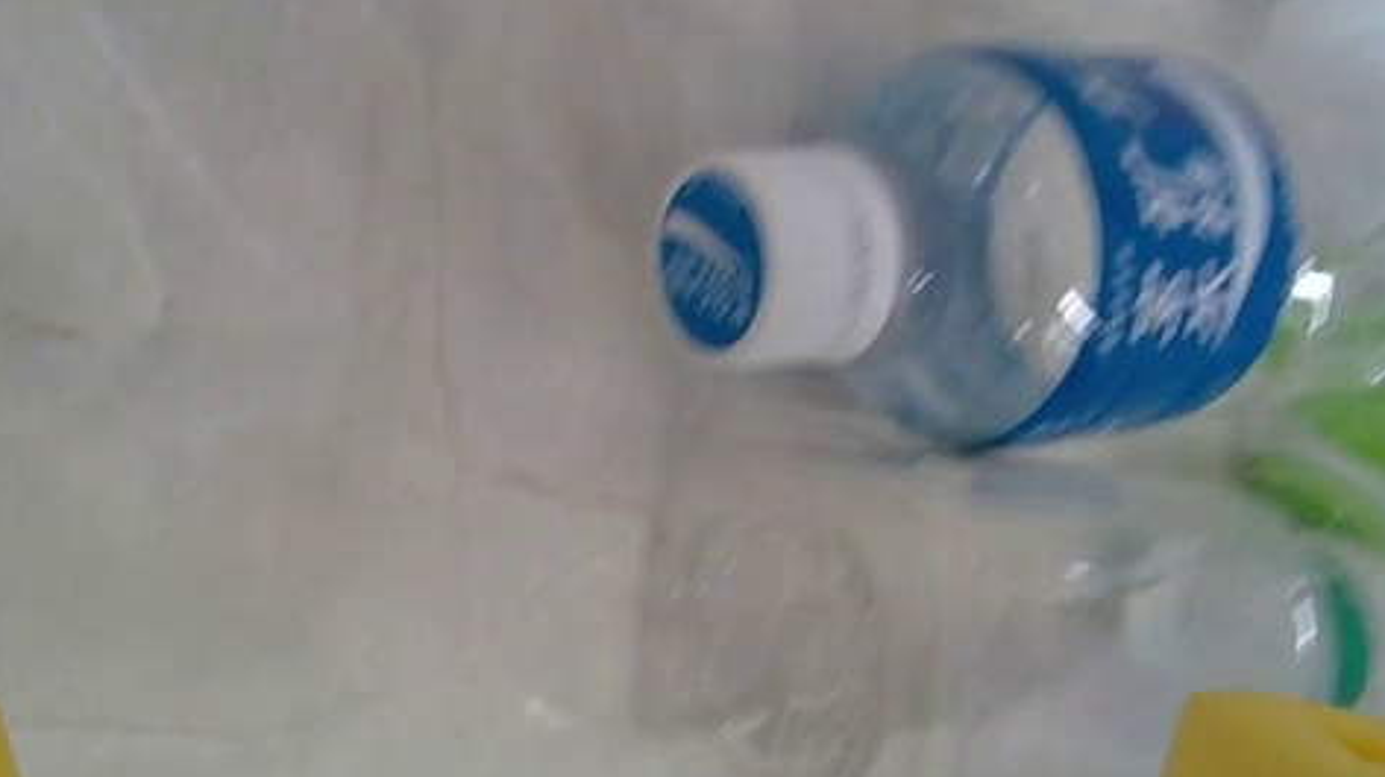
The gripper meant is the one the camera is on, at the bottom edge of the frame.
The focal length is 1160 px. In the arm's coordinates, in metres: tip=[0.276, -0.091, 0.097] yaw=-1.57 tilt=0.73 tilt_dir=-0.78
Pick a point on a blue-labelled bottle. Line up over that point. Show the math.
Blue-labelled bottle: pixel (1066, 274)
Spot straight below the gripper: (283, 593)
Error right in the image ≈ 0.087 m
Error up in the image ≈ 0.043 m
Image right, in the arm's axes = (cos(yaw), sin(yaw)) = (cos(-1.57), sin(-1.57)) = (0.001, -1.000)
Image up, in the arm's axes = (-sin(yaw), cos(yaw)) = (1.000, 0.001)
Move = error right × image right + error up × image up = 0.087 × (0.001, -1.000) + 0.043 × (1.000, 0.001) = (0.043, -0.087) m
New position = tip + move = (0.276, -0.091) + (0.043, -0.087) = (0.319, -0.178) m
Length of the move = √(0.043² + (-0.087)²) = 0.097 m
Lined up already (within 0.02 m)? 0.097 ≥ 0.02, so no
